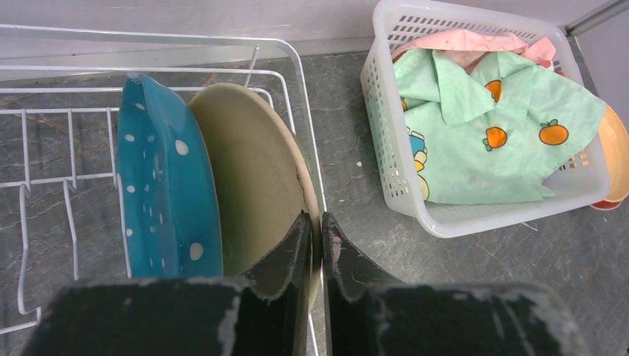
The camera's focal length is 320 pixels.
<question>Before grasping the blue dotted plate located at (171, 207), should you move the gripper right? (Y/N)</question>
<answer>N</answer>
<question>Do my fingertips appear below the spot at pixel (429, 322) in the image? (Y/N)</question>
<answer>N.</answer>
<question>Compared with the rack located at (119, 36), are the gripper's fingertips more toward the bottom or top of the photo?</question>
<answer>The gripper's fingertips are closer to the bottom edge than the rack located at (119, 36).</answer>
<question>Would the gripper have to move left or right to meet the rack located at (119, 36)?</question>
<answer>Left, judging by the image.</answer>
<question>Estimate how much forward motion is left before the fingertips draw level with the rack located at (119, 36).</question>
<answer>135 millimetres ahead.</answer>
